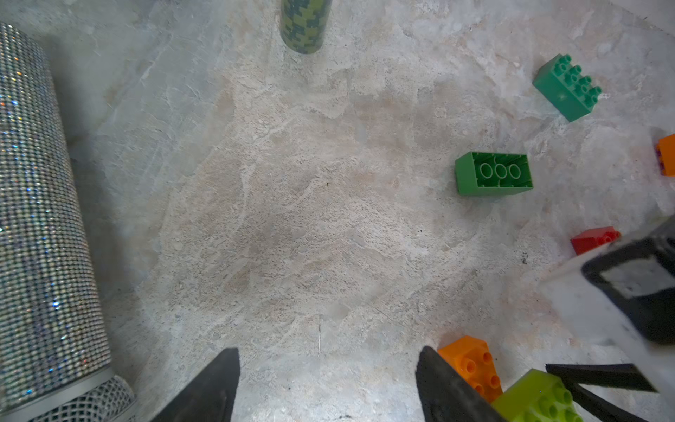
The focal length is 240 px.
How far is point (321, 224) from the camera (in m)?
0.182
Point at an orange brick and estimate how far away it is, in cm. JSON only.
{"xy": [467, 355], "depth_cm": 17.2}
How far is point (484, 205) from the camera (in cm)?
22.2
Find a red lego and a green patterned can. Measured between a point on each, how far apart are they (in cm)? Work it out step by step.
Red lego: at (598, 236), depth ≈ 22.4 cm
Green patterned can: at (303, 13), depth ≈ 17.3 cm
Gap across the image ≈ 31.6 cm
Depth gap = 22.4 − 17.3 = 5.1 cm
Total distance = √(gap across the image² + depth gap²) = √(31.6² + 5.1²) = 32.0 cm
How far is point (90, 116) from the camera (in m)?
0.159
